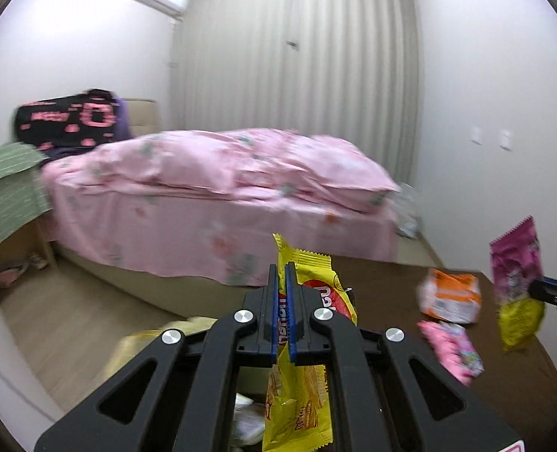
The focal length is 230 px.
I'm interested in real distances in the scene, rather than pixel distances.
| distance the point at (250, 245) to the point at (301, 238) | 14 centimetres |
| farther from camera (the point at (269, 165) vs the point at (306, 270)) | The point at (269, 165) |
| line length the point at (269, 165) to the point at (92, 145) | 157 centimetres |
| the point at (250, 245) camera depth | 62 centimetres |
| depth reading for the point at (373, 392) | 5 centimetres |
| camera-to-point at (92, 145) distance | 123 centimetres |
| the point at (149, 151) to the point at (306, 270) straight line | 66 centimetres |
